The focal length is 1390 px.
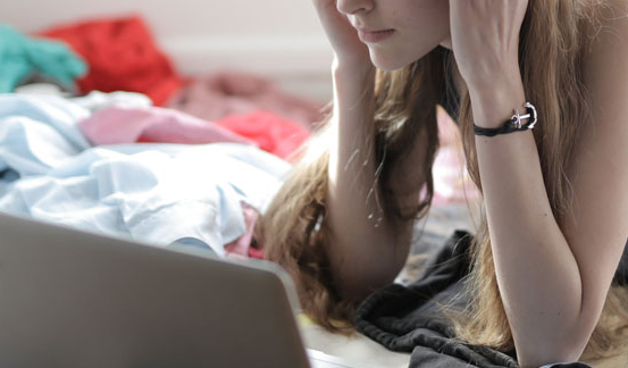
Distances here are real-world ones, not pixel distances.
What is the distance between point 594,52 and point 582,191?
158 mm

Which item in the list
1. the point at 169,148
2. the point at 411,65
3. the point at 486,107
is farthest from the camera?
the point at 169,148

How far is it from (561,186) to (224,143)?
838 millimetres

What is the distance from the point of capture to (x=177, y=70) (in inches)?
130

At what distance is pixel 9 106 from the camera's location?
87.7 inches

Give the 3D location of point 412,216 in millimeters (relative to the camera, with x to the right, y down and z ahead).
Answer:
(131, 43, 1839)

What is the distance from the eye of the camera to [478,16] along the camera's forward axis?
56.7 inches

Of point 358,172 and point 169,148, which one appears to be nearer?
point 358,172

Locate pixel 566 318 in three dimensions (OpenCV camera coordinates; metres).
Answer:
(0.28, 0.15, 1.52)

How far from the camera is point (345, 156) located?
1787 millimetres

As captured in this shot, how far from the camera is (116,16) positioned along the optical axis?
3303mm

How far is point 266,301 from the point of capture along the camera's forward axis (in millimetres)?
1016

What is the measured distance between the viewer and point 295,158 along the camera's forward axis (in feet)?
7.48

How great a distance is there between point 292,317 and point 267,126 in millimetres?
1498

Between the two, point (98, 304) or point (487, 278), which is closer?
point (98, 304)

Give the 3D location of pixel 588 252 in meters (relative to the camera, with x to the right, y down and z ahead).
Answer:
(0.30, 0.08, 1.53)

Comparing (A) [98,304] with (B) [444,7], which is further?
(B) [444,7]

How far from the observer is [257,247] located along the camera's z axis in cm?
200

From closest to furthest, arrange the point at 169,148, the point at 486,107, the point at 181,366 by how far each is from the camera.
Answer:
the point at 181,366, the point at 486,107, the point at 169,148

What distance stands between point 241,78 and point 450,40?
5.18 ft

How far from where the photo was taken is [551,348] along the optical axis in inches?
60.5

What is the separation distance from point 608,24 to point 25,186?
2.90ft

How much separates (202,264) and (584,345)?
671mm
